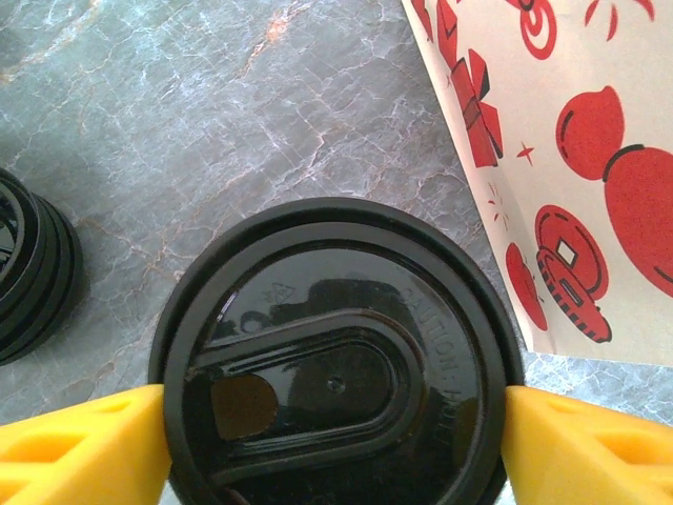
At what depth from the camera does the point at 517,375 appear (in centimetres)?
9.0

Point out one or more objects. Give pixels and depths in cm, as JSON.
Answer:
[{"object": "bench", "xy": [210, 95], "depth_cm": 23.3}]

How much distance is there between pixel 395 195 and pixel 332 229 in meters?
0.136

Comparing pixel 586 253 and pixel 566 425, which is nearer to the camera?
pixel 566 425

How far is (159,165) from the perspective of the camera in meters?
0.226

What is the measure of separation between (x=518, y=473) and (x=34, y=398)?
0.225 metres

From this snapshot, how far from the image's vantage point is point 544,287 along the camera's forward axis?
0.543 ft

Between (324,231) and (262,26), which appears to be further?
(262,26)

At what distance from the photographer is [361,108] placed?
22.8 cm

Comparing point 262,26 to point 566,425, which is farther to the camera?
point 262,26

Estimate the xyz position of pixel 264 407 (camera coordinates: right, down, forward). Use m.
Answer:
(-0.014, 0.032, 0.086)

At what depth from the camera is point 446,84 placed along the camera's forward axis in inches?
8.24

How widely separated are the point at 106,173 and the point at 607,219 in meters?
0.233

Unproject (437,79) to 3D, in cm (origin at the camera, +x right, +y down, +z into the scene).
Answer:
(5.7, -9.4, 22.2)

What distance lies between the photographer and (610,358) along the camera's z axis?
0.140 m

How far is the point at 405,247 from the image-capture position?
0.293ft

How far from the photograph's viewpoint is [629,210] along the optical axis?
104 mm

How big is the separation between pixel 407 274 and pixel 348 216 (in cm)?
1.8
